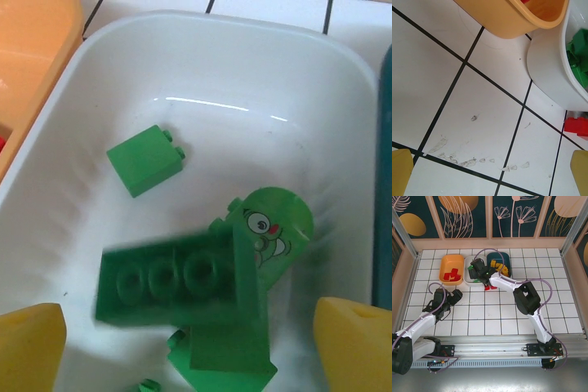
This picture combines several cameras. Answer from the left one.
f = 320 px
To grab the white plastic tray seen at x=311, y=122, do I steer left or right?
right
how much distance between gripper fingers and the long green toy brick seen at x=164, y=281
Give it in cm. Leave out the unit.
2.7
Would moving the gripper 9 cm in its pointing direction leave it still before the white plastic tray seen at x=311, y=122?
Yes.
